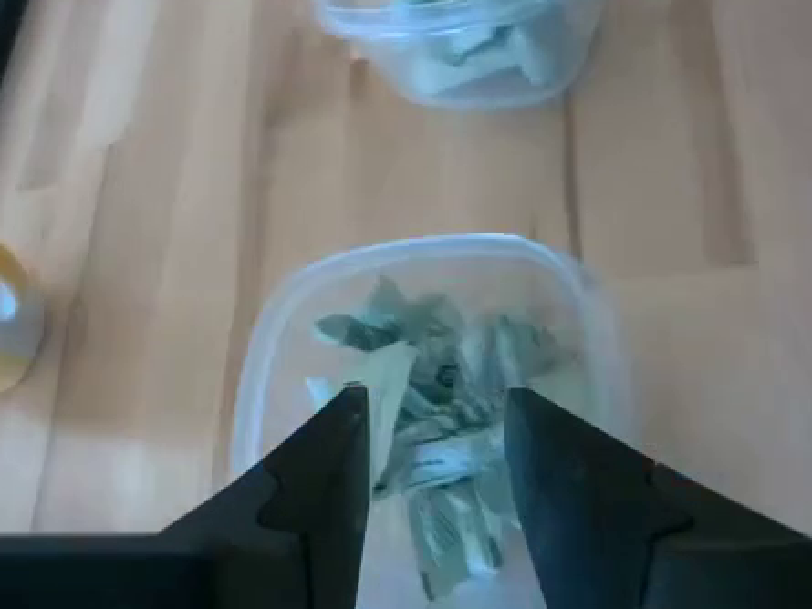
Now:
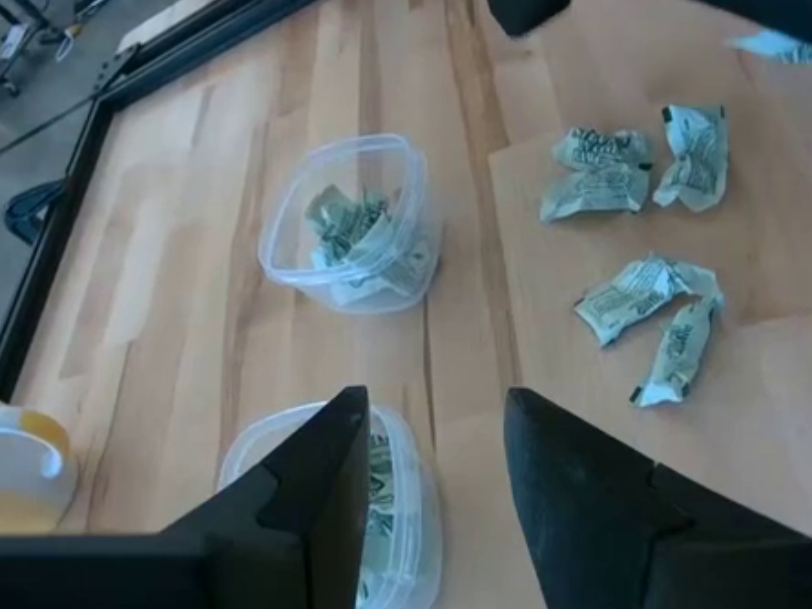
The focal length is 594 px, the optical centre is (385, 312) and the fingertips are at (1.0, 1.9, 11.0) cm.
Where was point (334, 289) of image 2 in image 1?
[418, 64]
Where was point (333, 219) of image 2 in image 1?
out of view
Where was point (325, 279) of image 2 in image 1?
[407, 39]
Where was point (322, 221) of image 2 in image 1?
out of view
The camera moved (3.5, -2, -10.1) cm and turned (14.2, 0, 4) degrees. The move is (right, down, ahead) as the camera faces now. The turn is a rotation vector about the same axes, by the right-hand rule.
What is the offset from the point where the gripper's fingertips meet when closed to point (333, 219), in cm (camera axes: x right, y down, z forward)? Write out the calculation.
Same point in image 1: out of view, so can't triangulate
Depth by eye ≈ 31.1 cm
Right of the camera = (x - centre x) * depth / focal length = (333 - 385) * 31.1 / 594 = -2.7 cm
Down from the camera = (y - centre y) * depth / focal length = (219 - 312) * 31.1 / 594 = -4.9 cm
Offset = (right, down, depth) - fingertips = (-2.7, -4.9, 31.1) - (1.0, 1.9, 11.0) = (-3.7, -6.8, 20.1) cm
If I closed now, would that point be between the fingertips? no
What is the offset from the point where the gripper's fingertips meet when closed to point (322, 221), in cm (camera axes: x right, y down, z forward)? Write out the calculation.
Same point in image 1: out of view, so can't triangulate
Depth by eye ≈ 31.5 cm
Right of the camera = (x - centre x) * depth / focal length = (322 - 385) * 31.5 / 594 = -3.3 cm
Down from the camera = (y - centre y) * depth / focal length = (221 - 312) * 31.5 / 594 = -4.8 cm
Offset = (right, down, depth) - fingertips = (-3.3, -4.8, 31.5) - (1.0, 1.9, 11.0) = (-4.3, -6.7, 20.5) cm
If I closed now, would that point be between the fingertips? no
